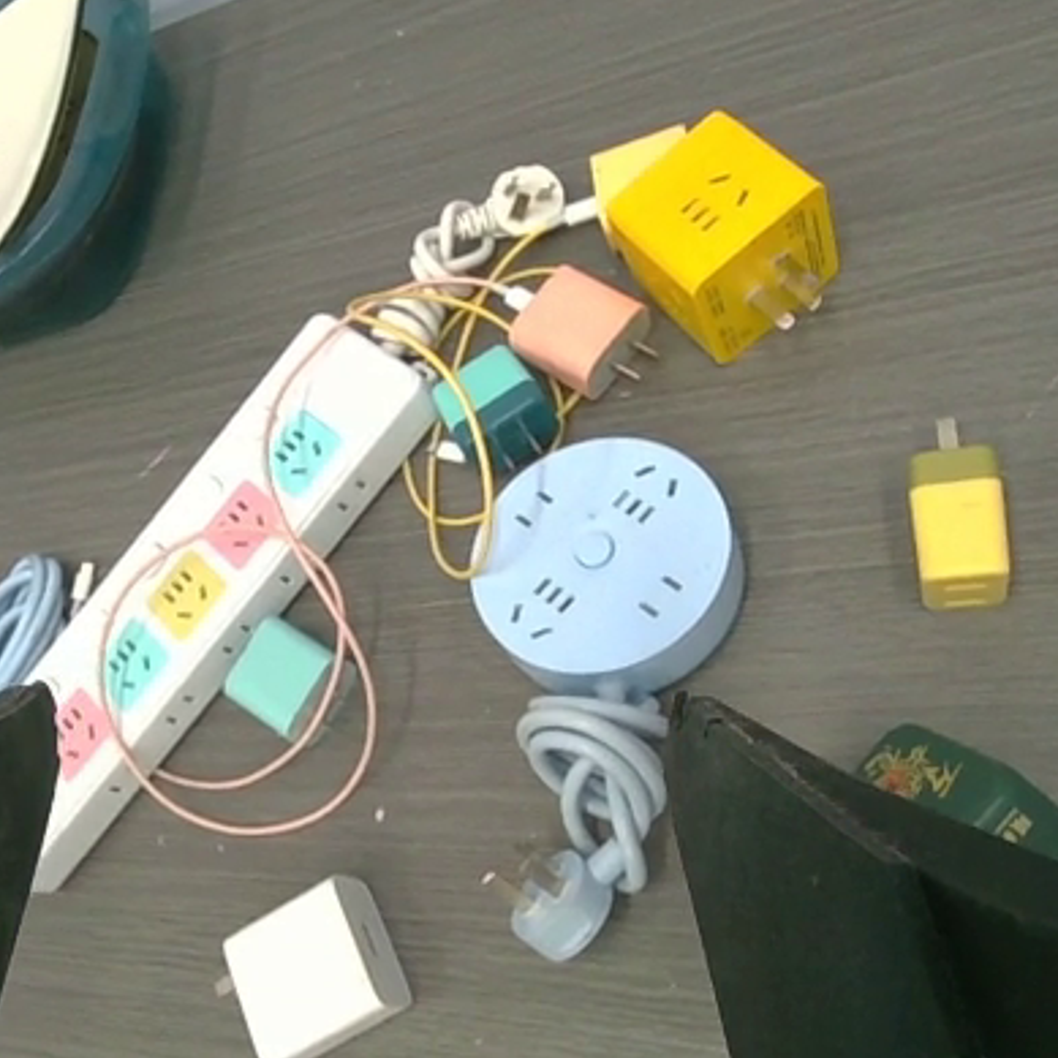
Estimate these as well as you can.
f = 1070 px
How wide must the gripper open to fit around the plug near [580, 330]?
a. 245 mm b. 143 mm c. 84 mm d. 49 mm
d. 49 mm

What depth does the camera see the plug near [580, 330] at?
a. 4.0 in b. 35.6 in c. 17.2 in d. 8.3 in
c. 17.2 in

